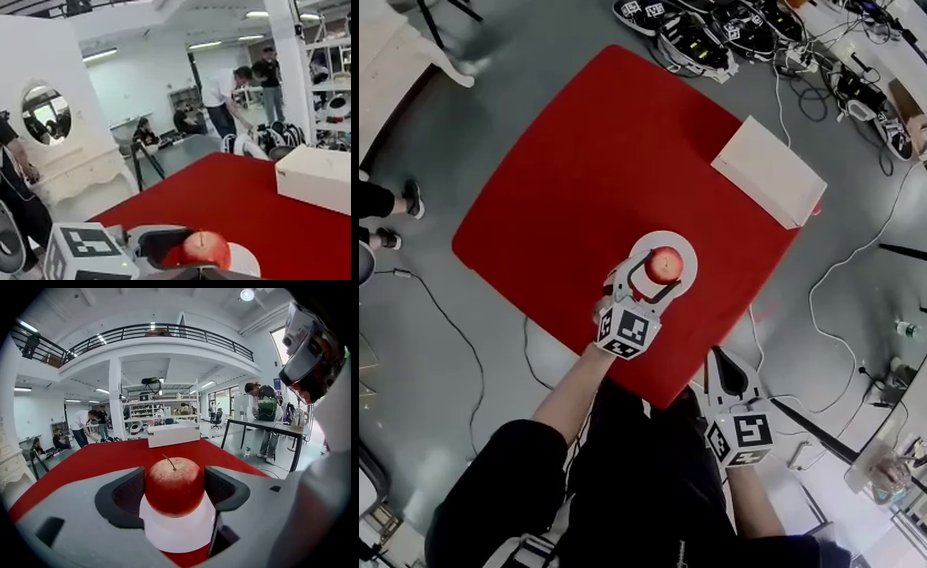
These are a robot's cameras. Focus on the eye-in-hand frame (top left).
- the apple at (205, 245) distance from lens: 0.26 meters
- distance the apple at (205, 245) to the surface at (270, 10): 2.38 meters
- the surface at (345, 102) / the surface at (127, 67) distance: 4.40 meters
